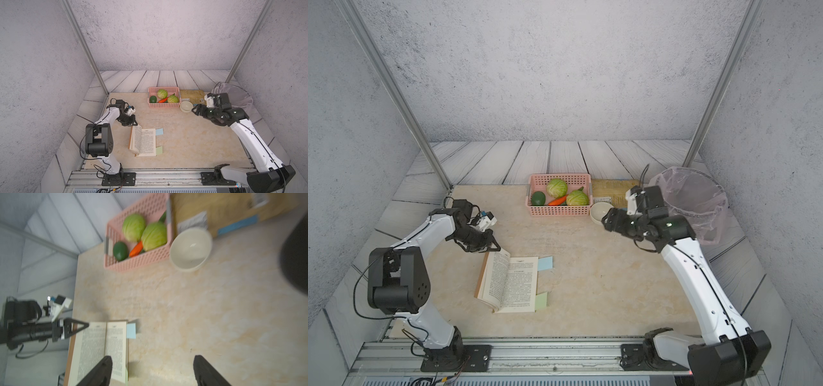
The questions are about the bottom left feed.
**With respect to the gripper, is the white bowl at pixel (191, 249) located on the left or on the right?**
right

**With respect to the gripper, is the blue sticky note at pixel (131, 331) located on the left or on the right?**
left

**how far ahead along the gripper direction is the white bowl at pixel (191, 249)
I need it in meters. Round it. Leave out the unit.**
0.29

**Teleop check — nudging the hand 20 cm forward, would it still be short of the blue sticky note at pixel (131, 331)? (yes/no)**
Yes.

